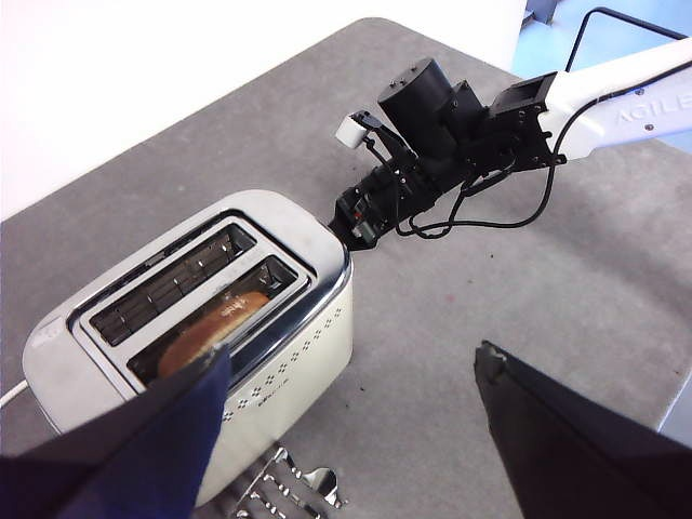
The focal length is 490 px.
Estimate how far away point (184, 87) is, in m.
0.80
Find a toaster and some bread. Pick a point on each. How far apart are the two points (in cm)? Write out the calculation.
Toaster: at (94, 351), depth: about 36.4 cm
Bread: at (231, 313), depth: about 38.8 cm
Offset across the image: about 9.8 cm
Depth offset = 38.8 - 36.4 = 2.4 cm
Total distance = sqrt(offset across the image^2 + depth offset^2) = sqrt(9.8^2 + 2.4^2) = 10.1 cm
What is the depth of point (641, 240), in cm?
65.8
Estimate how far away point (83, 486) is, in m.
0.07
